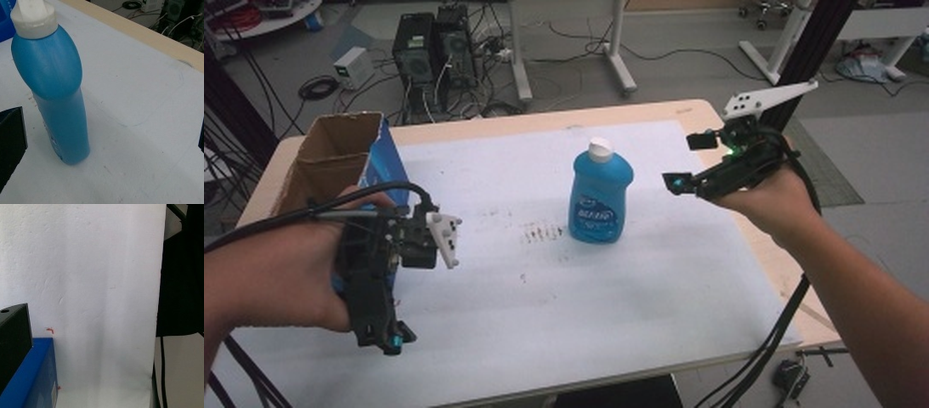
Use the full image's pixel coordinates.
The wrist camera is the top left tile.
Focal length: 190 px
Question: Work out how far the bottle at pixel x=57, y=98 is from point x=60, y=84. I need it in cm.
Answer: 1.2 cm

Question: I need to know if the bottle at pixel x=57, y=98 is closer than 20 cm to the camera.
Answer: yes

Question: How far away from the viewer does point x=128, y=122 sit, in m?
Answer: 0.298 m

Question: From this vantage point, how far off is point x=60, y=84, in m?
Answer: 0.137 m

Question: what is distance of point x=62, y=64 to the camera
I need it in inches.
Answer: 5.3 in

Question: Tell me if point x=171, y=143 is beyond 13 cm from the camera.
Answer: yes

